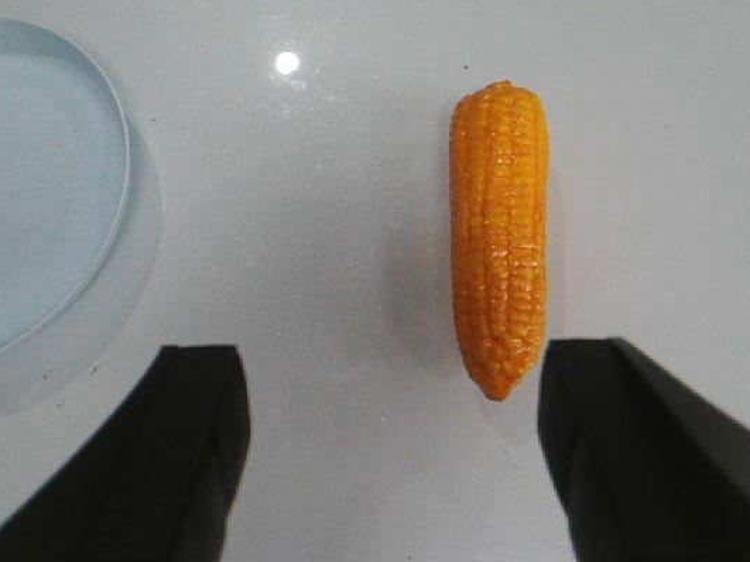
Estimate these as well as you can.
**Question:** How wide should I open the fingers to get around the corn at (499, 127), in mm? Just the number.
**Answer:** 38

